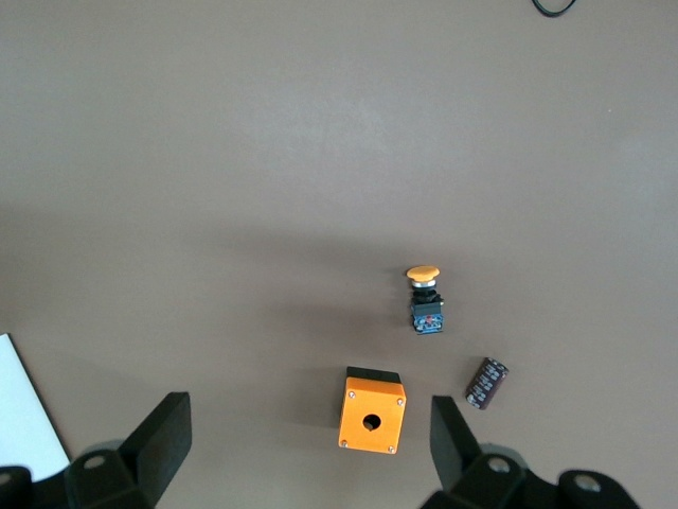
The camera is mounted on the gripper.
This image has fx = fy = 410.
In inches, what is the displacement from the camera's optical center to the small dark cylinder? Use the axes x right, y down, z forward.
(7.3, 6.4, 20.6)

hey, could you tell me where the orange-yellow button is compared to the gripper's fingertips? i'd like x, y, z in inches, with the camera's axes being x right, y down, z forward.
(4.4, -0.3, 13.3)

